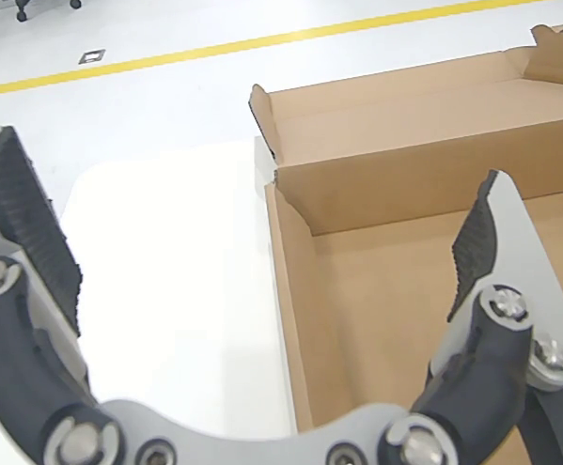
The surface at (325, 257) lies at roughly 14.4 inches from the camera.
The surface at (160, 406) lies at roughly 12.6 inches from the camera.
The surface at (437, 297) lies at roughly 13.1 inches from the camera.
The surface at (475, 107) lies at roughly 16.0 inches from the camera.
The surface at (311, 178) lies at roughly 13.9 inches from the camera.
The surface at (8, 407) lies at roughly 2.7 inches from the camera.
